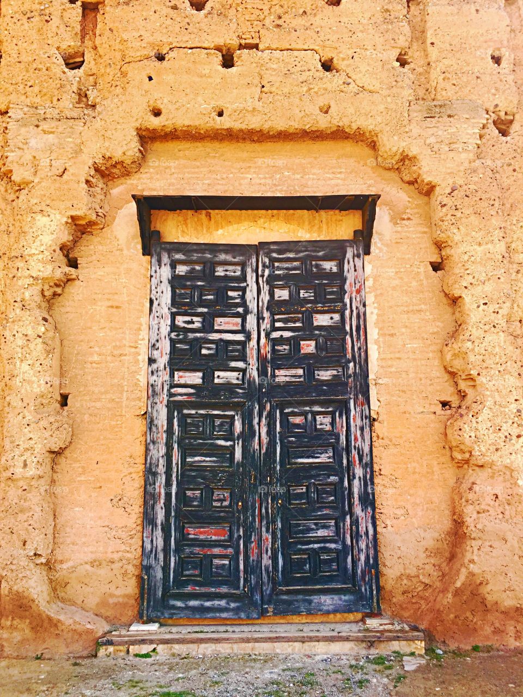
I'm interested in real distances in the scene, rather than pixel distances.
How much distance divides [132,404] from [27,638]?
170cm

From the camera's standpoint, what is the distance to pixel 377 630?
385 centimetres

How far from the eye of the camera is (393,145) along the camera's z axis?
445 cm

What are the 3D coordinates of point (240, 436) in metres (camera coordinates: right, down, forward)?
(-0.16, 0.67, 4.25)

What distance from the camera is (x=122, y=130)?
4410 millimetres

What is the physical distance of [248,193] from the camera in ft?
14.8

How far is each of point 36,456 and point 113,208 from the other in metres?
2.01

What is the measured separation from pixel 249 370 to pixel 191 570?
152cm

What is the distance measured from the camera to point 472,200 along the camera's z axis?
4.37 m

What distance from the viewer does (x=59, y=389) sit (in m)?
4.20

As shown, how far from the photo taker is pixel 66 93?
452cm

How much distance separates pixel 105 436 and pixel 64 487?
46 cm

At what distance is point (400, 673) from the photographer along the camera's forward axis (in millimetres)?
3506

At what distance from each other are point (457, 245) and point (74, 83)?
3.35 metres

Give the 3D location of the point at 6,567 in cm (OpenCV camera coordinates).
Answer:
(-174, 150, 383)

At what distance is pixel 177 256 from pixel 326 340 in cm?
136

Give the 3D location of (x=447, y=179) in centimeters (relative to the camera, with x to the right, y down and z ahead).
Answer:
(147, -133, 441)

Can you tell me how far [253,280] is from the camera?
4465 millimetres
